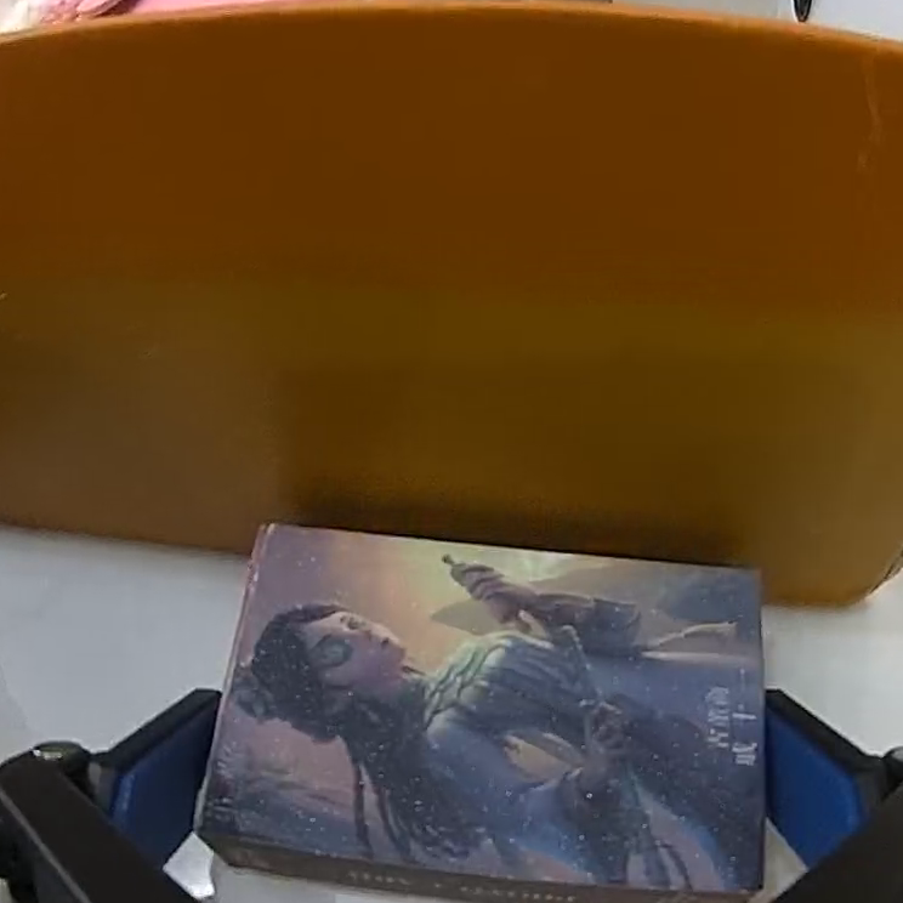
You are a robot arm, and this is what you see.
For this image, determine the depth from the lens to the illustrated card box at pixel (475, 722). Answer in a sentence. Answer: The range from the camera to the illustrated card box at pixel (475, 722) is 12.0 cm.
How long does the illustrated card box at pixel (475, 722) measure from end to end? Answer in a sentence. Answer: The actual length of the illustrated card box at pixel (475, 722) is close to 7.5 cm.
